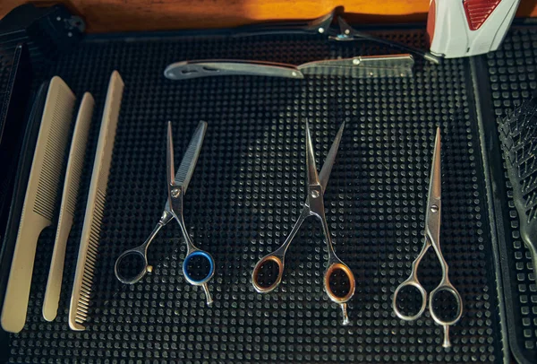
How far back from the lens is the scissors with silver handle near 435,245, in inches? 22.7 in.
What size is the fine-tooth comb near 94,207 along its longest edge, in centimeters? 20.9 cm.
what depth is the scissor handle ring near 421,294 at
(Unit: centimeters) 57.0 cm.
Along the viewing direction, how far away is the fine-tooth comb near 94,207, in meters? 0.608 m.
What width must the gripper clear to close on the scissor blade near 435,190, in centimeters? 1.0 cm.
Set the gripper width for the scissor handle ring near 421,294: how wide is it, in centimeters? 2.5 cm.
